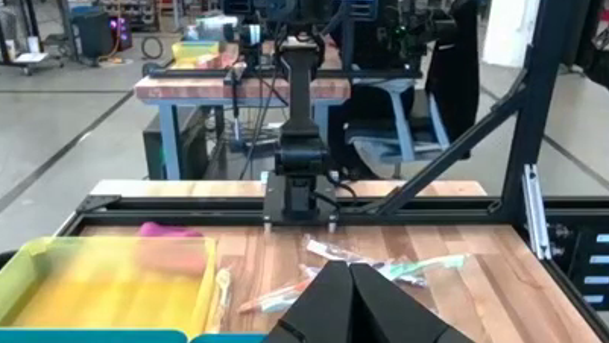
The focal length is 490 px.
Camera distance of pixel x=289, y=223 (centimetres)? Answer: 82.2 centimetres.
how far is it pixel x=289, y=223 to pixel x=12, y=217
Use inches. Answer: 91.3 inches.
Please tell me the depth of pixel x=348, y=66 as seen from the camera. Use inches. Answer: 74.7 inches.
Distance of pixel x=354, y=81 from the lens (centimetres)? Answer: 191.1 centimetres.
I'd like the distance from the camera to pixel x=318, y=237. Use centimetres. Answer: 80.3 centimetres.
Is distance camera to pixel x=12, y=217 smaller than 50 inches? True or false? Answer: False.
